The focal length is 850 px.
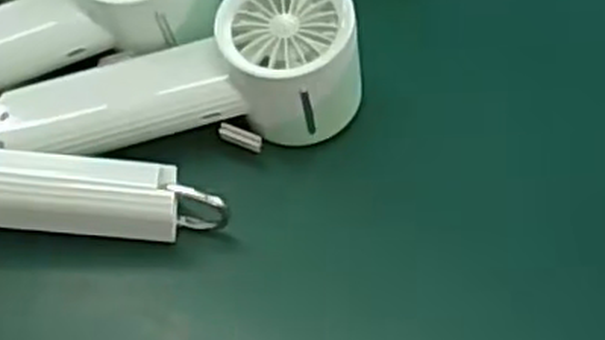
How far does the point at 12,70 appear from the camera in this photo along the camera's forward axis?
410 mm

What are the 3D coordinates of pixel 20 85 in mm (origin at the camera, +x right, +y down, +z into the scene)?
(-134, -41, 410)

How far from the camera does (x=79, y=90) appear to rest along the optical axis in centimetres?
40.6

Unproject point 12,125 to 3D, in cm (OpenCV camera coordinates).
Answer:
(-13.3, -2.1, 39.5)

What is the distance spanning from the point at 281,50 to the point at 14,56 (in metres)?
0.13

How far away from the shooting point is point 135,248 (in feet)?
1.30

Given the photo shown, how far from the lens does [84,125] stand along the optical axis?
398mm

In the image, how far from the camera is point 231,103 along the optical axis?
398mm

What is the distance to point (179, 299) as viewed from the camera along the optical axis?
395 mm

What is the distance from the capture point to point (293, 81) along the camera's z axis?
0.38 metres

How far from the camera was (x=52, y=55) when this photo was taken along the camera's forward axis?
41.2cm

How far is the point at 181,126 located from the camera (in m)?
0.40

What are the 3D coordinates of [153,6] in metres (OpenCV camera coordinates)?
(-0.068, -0.076, 0.392)
